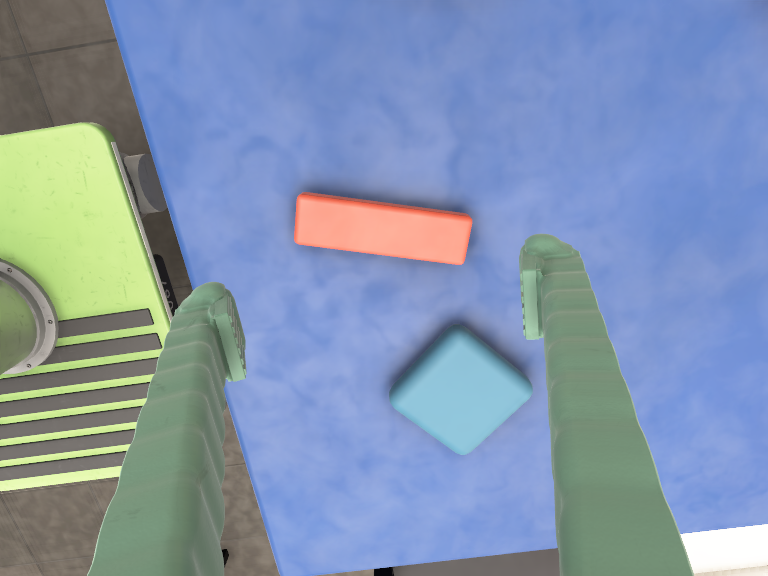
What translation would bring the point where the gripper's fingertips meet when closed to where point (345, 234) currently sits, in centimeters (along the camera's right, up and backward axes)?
(-2.3, 4.0, -7.6)

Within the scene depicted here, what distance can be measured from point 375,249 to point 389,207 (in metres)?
0.030

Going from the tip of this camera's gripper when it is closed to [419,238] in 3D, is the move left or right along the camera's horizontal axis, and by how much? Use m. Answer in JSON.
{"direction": "right", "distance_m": 0.027}

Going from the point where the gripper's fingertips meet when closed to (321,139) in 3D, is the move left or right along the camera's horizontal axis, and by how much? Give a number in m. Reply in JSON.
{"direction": "left", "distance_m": 0.039}

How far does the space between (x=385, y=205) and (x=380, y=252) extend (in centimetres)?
3.2

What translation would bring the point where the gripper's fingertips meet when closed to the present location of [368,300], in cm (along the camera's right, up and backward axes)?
(-0.9, -0.6, -11.1)

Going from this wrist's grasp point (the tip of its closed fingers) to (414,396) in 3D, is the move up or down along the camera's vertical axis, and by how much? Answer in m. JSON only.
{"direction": "down", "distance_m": 0.078}

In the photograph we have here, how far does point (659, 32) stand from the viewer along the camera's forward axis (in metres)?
0.286

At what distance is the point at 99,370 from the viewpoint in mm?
736

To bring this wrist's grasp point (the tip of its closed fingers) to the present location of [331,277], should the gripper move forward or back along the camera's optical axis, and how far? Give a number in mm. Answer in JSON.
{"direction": "forward", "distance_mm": 105}

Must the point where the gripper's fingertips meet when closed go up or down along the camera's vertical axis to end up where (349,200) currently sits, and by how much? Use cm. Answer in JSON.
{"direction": "up", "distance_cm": 6.2}

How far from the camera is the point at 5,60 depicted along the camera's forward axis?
1.054 meters

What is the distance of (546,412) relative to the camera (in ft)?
1.242

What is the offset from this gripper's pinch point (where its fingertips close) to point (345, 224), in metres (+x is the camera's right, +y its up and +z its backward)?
(-0.023, 0.047, -0.074)

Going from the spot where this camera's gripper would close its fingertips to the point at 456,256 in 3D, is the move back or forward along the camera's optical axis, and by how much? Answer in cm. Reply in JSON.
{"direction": "forward", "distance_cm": 8.2}

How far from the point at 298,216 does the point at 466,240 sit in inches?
4.53

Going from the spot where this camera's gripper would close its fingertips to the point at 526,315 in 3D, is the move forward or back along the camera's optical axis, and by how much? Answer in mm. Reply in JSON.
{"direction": "back", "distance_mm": 39}

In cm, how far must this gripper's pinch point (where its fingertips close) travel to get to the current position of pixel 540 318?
8.1

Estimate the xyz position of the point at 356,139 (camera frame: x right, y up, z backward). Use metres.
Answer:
(-0.019, 0.100, -0.307)

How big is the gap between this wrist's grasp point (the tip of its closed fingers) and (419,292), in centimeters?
11.3
